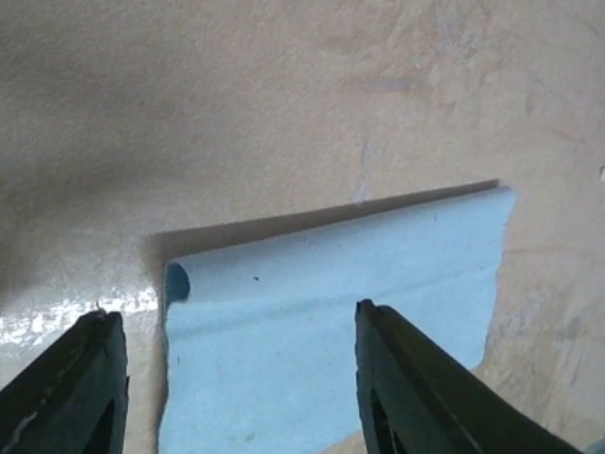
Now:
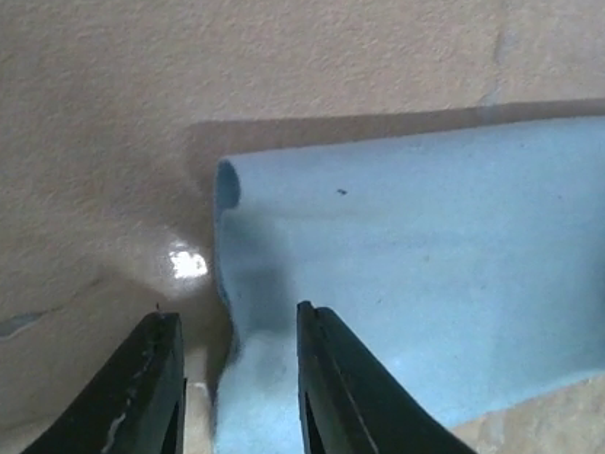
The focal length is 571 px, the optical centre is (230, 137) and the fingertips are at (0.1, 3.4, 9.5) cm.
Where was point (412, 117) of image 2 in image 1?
[309, 209]
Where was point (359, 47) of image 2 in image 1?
[275, 163]
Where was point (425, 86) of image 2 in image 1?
[318, 185]
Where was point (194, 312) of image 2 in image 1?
[147, 377]
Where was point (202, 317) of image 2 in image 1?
[151, 382]
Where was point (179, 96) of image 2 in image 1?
[156, 209]
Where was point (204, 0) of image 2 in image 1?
[173, 141]
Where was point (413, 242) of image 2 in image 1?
[301, 308]
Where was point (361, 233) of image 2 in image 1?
[266, 306]
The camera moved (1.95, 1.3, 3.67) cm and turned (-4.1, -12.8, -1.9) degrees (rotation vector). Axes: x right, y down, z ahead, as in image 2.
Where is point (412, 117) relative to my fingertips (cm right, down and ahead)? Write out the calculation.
Same point in image 1: (309, 209)
Lens distortion: small
With the camera's turn undone = (309, 209) rotated by (4.1, 12.8, 1.9) degrees = (443, 175)
Parallax in y = 175 - 117 = 58 px
Pixels from centre = 175 - 137 = 38 px
Depth = (focal length * move down - pixels from centre * move ahead) / parallax = (571 * 1.3 - 38 * 3.67) / 58 = (742.3 - 139.46) / 58 = 602.84 / 58 = 10.4 cm
Right of the camera = (x - centre x) * depth / focal length = (412 - 230) * 10.4 / 571 = 3.3 cm
Down from the camera = (y - centre y) * depth / focal length = (117 - 137) * 10.4 / 571 = -0.4 cm
From the fingertips = (right, down, depth) - fingertips = (3.3, -0.4, 10.4) - (0.1, 3.4, 9.5) = (3.2, -3.8, 0.9) cm
Between the fingers? no
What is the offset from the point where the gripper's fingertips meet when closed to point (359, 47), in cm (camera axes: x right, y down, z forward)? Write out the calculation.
Same point in image 1: (275, 163)
Lens distortion: small
With the camera's turn undone = (275, 163) rotated by (4.1, 12.8, 1.9) degrees = (408, 126)
Parallax in y = 126 - 47 = 79 px
Pixels from centre = 126 - 137 = -11 px
Depth = (focal length * move down - pixels from centre * move ahead) / parallax = (571 * 1.3 - (-11) * 3.67) / 79 = (742.3 - (-40.37)) / 79 = 782.67 / 79 = 9.9 cm
Right of the camera = (x - centre x) * depth / focal length = (359 - 230) * 9.9 / 571 = 2.2 cm
Down from the camera = (y - centre y) * depth / focal length = (47 - 137) * 9.9 / 571 = -1.6 cm
From the fingertips = (right, down, depth) - fingertips = (2.2, -1.6, 9.9) - (0.1, 3.4, 9.5) = (2.1, -5.0, 0.4) cm
Between the fingers? no
